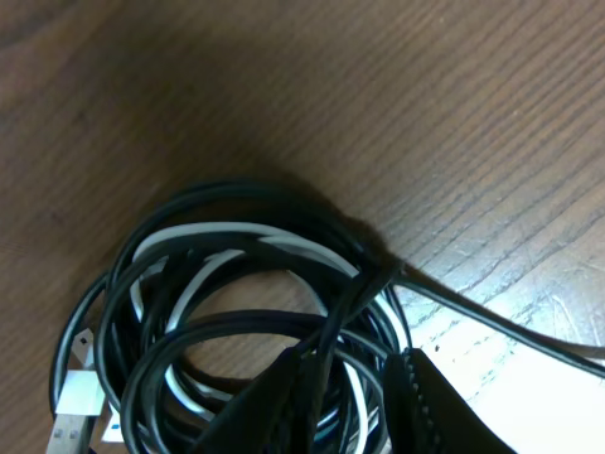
In the wrist view, how should the gripper be shifted to sit in line with the silver plug at (68, 426)? A rough figure will do. -> Left 10 cm, down 5 cm
